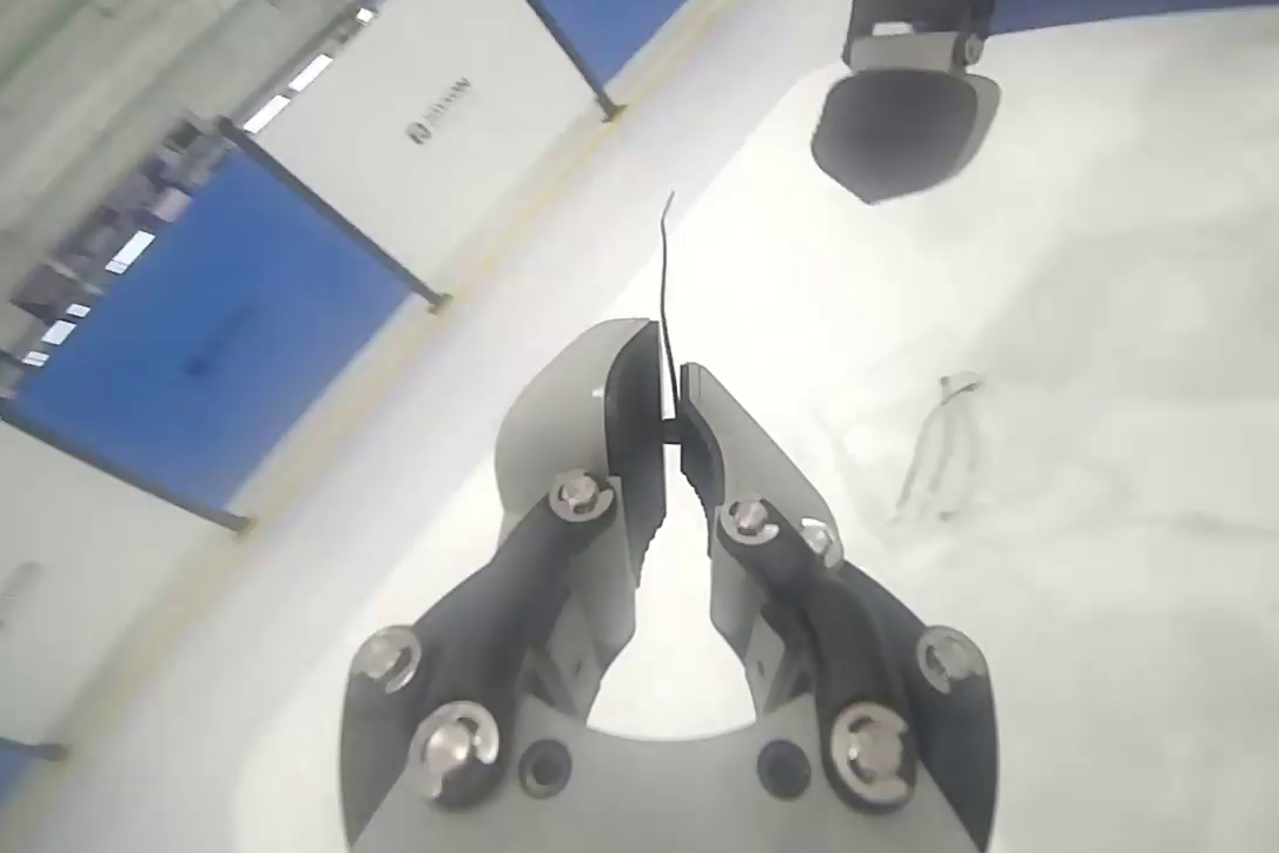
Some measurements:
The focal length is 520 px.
From the image, estimate how long the blue board @ (211, 345) really is. Tell me briefly.
Around 4 ft long.
How far is the thin black strip @ (232, 133) from where the picture was taken? Tell me briefly.
About 7 ft.
What depth would a depth sensor at the camera report for the blue board @ (211, 345)? Tell me briefly.
It's roughly 7 ft from the lens.
How far apart, point to point, are the thin black strip @ (232, 133) and the blue board @ (211, 345)? Tell me briefly.
Around 3 ft.
